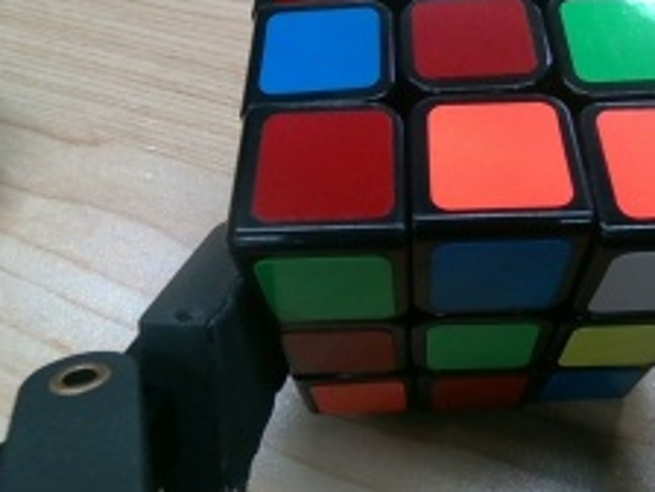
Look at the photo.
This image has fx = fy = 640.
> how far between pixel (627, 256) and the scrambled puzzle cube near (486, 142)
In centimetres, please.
Best guess: 1.8 centimetres.
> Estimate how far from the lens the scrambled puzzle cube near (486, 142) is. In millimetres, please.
About 62 millimetres from the camera.
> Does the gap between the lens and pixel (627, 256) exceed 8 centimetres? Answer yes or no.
No.
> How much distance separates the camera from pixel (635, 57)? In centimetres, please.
Approximately 6.5 centimetres.
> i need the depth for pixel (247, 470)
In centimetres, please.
Depth: 7.8 centimetres.
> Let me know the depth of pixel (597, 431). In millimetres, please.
Pixel (597, 431) sits about 104 millimetres away.
